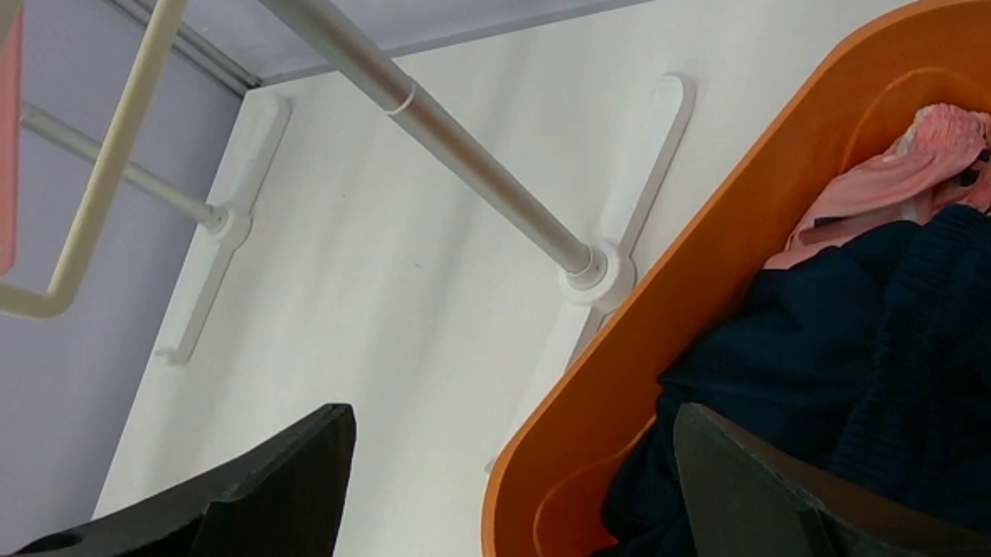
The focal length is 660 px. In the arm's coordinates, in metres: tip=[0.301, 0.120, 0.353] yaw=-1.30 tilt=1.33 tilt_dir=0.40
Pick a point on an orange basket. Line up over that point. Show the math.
Orange basket: at (971, 49)
Where the gripper would land: (771, 549)
Error right in the image ≈ 0.156 m
Error up in the image ≈ 0.217 m
Image right, in the arm's axes = (cos(yaw), sin(yaw)) = (cos(-1.30), sin(-1.30)) = (0.267, -0.964)
Image up, in the arm's axes = (-sin(yaw), cos(yaw)) = (0.964, 0.267)
Move = error right × image right + error up × image up = 0.156 × (0.267, -0.964) + 0.217 × (0.964, 0.267) = (0.251, -0.092) m
New position = tip + move = (0.301, 0.120) + (0.251, -0.092) = (0.552, 0.028) m
Length of the move = √(0.251² + (-0.092)²) = 0.267 m
Already lined up (within 0.02 m)? 0.267 ≥ 0.02, so no
